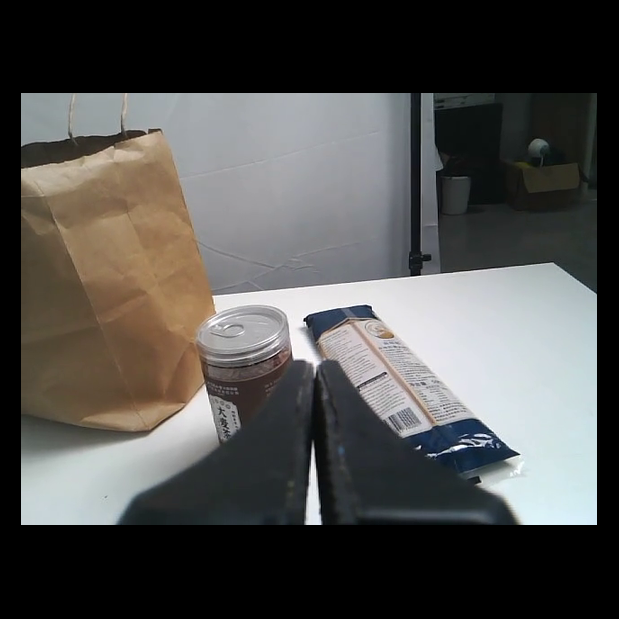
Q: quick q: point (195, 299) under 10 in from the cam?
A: no
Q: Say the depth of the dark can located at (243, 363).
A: 13.4 in
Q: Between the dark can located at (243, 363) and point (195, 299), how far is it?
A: 7.0 in
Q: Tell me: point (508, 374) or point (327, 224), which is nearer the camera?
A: point (508, 374)
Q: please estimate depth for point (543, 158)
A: 144.8 in
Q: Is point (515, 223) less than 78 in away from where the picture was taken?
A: no
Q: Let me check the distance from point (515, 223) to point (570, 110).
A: 40.9 in
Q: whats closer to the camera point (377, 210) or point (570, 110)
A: point (377, 210)
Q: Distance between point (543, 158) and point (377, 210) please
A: 131.2 in
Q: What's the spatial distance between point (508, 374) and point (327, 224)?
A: 23.8 in
